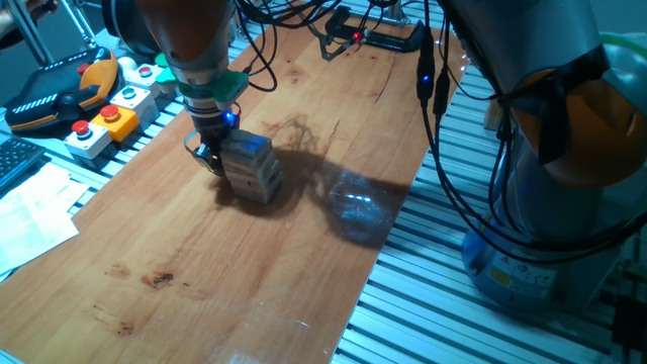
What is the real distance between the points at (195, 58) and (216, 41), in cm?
4.2
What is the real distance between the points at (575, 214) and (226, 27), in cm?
59.2
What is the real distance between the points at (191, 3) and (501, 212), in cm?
54.7
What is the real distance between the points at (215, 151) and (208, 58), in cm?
23.6
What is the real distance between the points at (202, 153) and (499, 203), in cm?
53.7
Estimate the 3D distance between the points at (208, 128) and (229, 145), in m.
0.097
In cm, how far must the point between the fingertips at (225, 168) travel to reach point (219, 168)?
3.6
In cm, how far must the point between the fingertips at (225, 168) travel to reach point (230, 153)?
3.8
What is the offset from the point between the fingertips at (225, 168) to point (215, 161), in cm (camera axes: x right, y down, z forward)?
-0.8, -1.3, -5.7
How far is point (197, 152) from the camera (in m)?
0.886
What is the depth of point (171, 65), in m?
0.758
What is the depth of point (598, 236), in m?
0.673
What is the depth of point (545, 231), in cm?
66.0
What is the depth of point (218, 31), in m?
0.722
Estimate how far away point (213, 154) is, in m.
0.928
